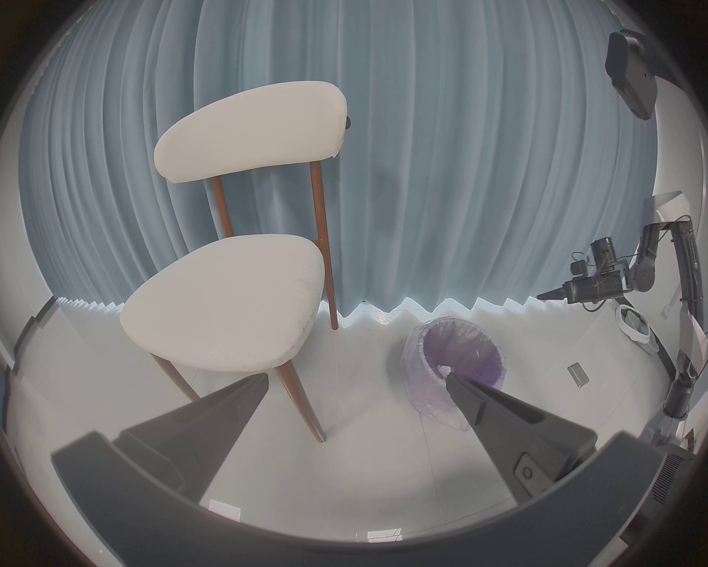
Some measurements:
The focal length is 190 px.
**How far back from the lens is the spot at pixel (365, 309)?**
approx. 95 cm

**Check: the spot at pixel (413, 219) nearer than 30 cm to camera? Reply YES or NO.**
NO

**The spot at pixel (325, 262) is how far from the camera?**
approx. 63 cm

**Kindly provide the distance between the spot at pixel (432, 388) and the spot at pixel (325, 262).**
approx. 48 cm

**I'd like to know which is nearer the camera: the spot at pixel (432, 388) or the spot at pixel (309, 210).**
the spot at pixel (432, 388)

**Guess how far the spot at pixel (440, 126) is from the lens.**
approx. 45 cm

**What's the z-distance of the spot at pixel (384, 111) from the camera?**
approx. 41 cm

